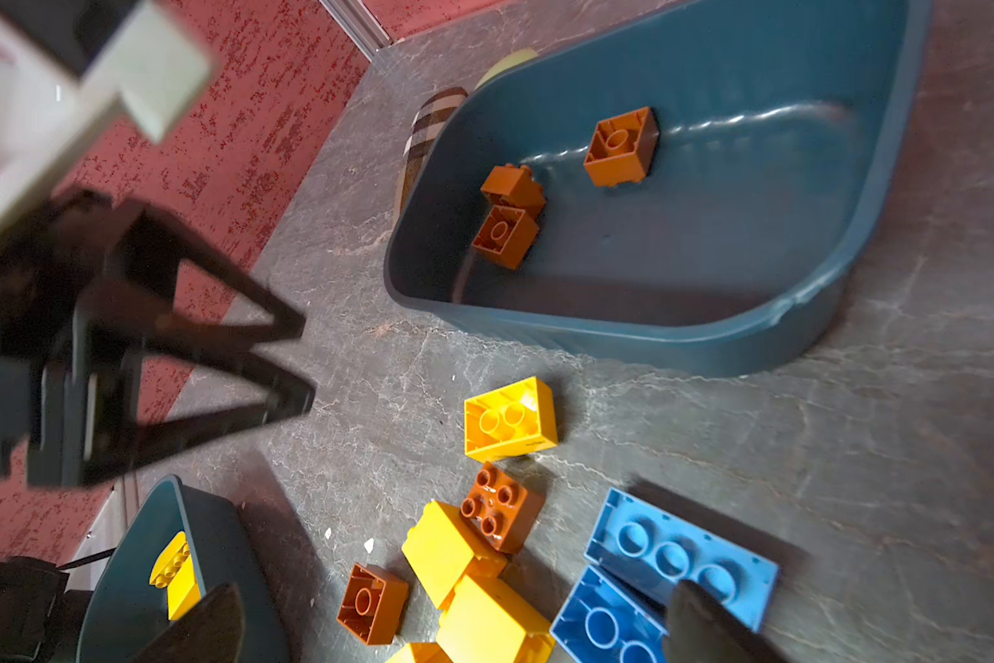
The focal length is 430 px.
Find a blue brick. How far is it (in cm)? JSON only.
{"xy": [645, 546], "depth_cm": 18.0}
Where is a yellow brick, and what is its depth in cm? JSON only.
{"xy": [495, 640], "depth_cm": 18.6}
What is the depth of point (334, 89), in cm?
71.4
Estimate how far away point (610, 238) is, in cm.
26.0
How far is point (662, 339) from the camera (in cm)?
15.2
